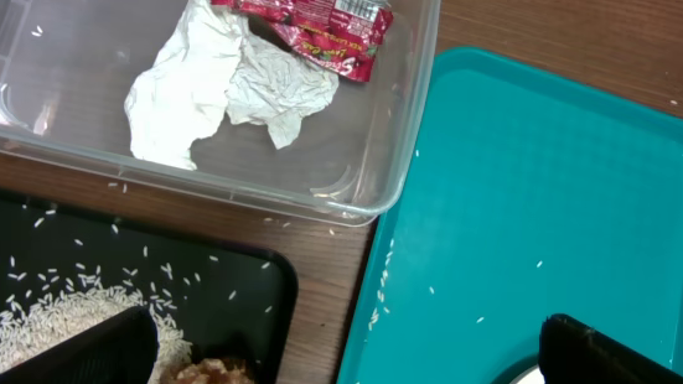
Please estimate the fingertips' distance from the teal tray @ (555, 216).
A) 31.6 cm
B) 4.2 cm
C) 16.2 cm
D) 8.3 cm
=> A
how far do my fingers have to go to hit the red wrapper, each way
A) 1.5 cm to the left / 5.3 cm down / 27.1 cm forward
B) 1.5 cm to the left / 5.3 cm up / 27.1 cm forward
=> B
Which way must you shift to be aligned with the black tray @ (231, 328): left or right?
A) left
B) right
=> A
In gripper-forward terms, how far away is the black tray @ (231, 328) from the tips?
A) 15.3 cm
B) 7.7 cm
=> A
